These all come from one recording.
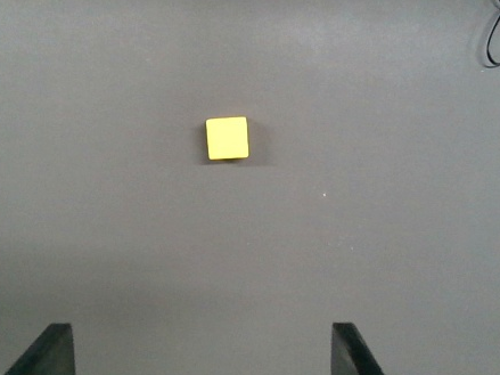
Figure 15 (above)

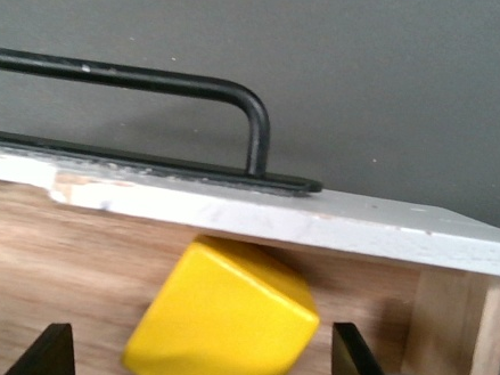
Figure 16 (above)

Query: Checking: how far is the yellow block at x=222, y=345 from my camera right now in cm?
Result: 15.0 centimetres
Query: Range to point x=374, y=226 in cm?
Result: 11.2 centimetres
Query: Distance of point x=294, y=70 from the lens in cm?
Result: 29.3 centimetres
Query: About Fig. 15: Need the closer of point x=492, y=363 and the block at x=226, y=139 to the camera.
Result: the block at x=226, y=139
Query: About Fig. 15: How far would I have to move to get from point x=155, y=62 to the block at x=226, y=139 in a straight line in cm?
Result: 14.8 centimetres
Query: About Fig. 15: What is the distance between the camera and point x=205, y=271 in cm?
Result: 62.7 centimetres
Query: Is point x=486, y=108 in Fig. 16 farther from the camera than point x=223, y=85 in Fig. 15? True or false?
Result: false
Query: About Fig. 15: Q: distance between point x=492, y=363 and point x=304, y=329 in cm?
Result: 27.5 centimetres
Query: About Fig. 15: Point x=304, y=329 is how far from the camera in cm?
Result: 64.3 centimetres
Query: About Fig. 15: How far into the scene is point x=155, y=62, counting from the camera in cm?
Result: 58.0 centimetres
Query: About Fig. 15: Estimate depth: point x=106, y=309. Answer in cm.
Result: 63.4 centimetres
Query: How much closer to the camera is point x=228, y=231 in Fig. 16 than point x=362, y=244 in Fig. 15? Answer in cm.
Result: 51.0 centimetres
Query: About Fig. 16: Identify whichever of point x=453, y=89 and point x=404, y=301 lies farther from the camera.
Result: point x=453, y=89
